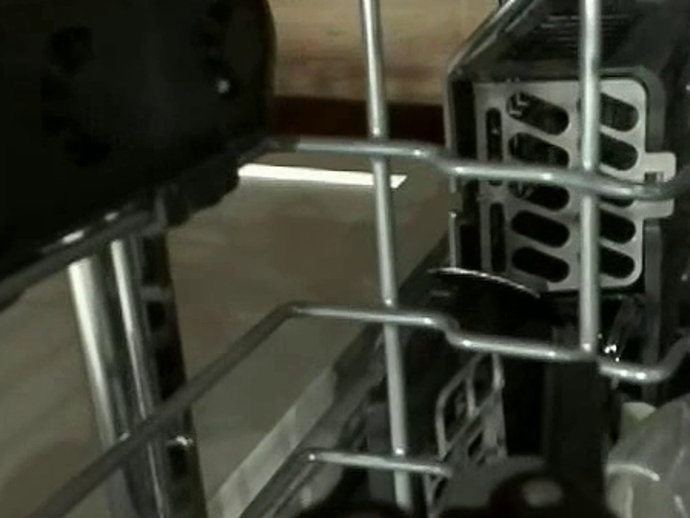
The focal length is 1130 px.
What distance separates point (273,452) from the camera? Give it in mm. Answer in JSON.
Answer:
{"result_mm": 460}
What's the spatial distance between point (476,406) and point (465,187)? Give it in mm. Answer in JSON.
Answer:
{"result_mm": 90}
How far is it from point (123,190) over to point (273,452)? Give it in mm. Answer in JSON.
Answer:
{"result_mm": 256}
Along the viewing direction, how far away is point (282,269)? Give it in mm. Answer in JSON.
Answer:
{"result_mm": 627}
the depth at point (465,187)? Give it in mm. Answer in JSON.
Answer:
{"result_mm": 451}
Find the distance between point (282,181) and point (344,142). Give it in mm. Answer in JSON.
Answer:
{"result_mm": 502}
